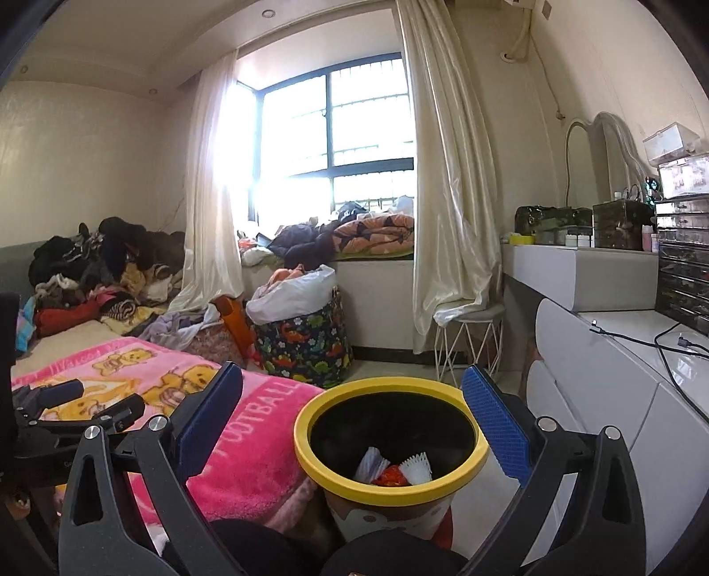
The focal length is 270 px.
camera-to-bin at x=402, y=417 distance (metres): 0.4
camera-to-white plastic bag at x=304, y=294 distance (metres): 1.3
camera-to-dinosaur-print basket at x=309, y=348 distance (metres): 1.3
the white plastic bag at x=304, y=294 real-world length (metres): 0.5
breadth of the white plastic bag at x=304, y=294 (metres): 0.2
